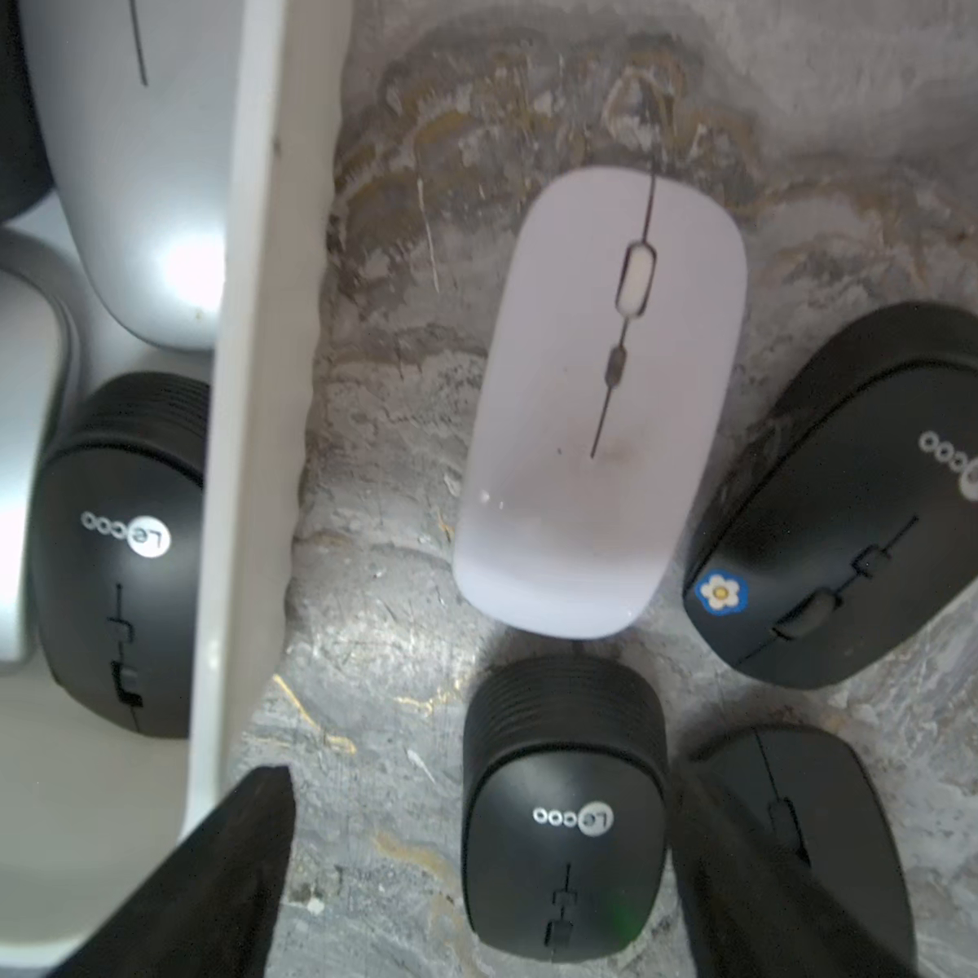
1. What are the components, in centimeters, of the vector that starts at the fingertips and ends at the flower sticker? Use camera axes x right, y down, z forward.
(6.2, -2.4, 4.7)
